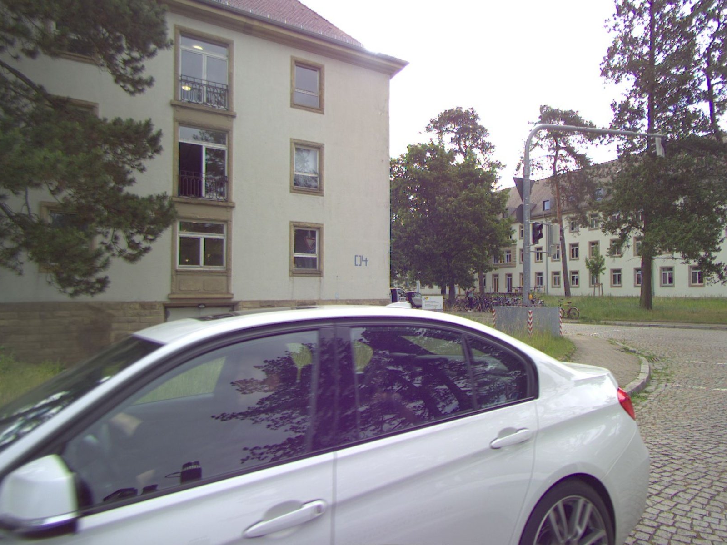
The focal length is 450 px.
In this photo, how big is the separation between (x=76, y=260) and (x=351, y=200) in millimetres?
12747

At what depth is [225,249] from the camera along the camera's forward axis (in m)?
18.1

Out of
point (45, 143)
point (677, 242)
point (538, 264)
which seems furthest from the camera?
point (538, 264)

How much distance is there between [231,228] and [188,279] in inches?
98.6

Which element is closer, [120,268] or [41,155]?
[41,155]

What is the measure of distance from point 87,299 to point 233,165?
22.7ft

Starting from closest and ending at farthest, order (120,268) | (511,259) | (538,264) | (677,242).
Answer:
(120,268) < (677,242) < (538,264) < (511,259)

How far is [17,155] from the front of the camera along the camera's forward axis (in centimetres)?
802

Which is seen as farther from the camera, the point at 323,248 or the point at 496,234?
the point at 496,234

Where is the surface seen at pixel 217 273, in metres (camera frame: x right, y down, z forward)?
(-5.66, 0.04, 17.97)

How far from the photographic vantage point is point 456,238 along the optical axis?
3252 centimetres

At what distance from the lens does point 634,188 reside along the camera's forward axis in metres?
22.5

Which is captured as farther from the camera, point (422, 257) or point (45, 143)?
point (422, 257)

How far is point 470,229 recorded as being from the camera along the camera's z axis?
31.6 meters

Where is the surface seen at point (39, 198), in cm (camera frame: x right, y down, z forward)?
(-1059, -234, 1547)

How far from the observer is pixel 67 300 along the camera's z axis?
1583 cm

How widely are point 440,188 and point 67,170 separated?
1197 inches

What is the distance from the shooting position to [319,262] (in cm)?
1986

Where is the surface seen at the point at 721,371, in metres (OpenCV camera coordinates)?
(6.88, 1.83, 8.13)

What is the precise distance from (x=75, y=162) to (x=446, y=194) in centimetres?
2583

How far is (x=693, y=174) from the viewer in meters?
24.6

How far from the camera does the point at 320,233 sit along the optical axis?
1990 cm

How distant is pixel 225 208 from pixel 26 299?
699 centimetres
